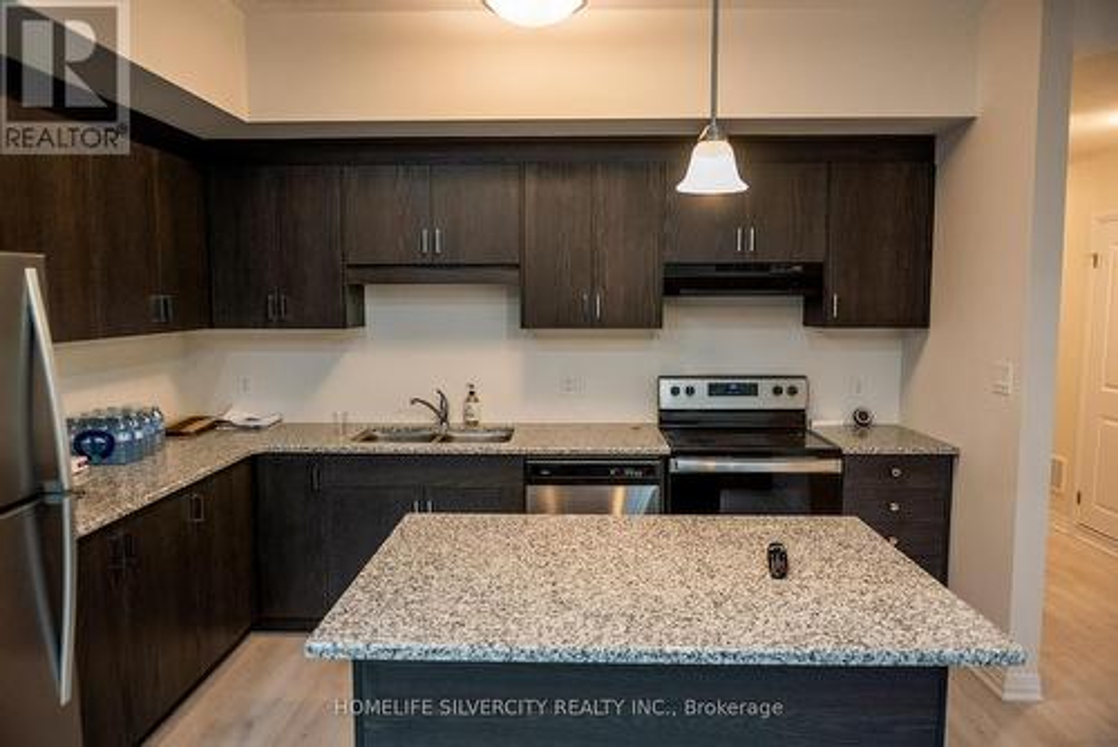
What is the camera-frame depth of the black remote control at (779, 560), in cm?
176.9
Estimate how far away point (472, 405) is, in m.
3.971
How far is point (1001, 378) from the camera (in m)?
2.988
